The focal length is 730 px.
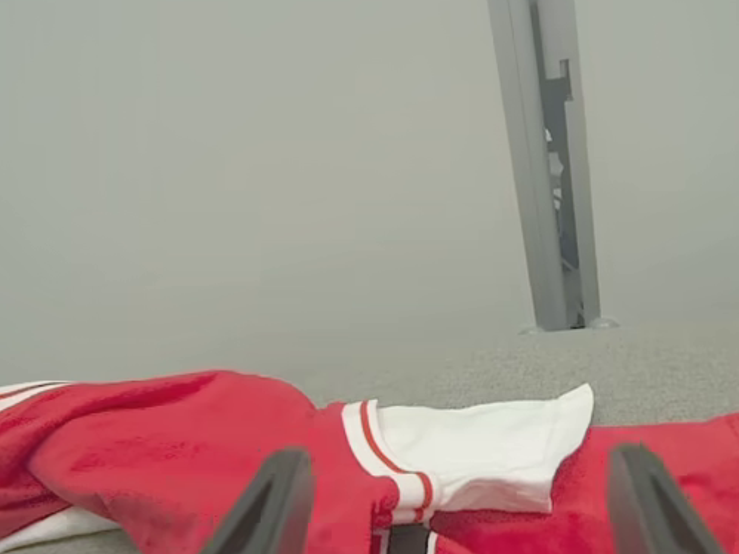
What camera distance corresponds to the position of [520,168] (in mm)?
730

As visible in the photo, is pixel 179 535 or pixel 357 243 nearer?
pixel 179 535

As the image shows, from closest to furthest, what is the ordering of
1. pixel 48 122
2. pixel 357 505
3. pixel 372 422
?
pixel 357 505 → pixel 372 422 → pixel 48 122

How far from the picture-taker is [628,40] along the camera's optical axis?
666mm

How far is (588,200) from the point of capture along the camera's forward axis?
0.723 meters

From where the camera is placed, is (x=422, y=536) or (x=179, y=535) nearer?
(x=422, y=536)

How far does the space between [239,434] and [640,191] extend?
513mm

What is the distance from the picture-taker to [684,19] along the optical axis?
64.5 cm

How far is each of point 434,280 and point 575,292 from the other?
15.0cm

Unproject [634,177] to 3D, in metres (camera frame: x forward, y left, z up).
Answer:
(0.700, -0.252, 0.095)

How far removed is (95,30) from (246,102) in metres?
0.167

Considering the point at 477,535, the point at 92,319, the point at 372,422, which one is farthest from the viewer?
the point at 92,319

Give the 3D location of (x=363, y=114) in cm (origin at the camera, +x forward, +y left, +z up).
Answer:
(75.7, 0.4, 15.5)

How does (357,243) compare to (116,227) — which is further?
(116,227)

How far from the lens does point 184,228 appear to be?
0.862 m

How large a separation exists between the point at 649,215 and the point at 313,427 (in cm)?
49.3

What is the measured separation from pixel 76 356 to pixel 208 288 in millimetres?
230

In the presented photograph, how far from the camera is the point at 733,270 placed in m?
0.695

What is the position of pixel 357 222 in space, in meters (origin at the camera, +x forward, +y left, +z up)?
(0.797, 0.012, 0.054)

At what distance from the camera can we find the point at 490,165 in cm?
73.7

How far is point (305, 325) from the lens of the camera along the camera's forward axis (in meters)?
0.859

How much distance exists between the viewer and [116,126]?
2.768 ft

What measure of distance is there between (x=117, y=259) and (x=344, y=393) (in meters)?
0.555
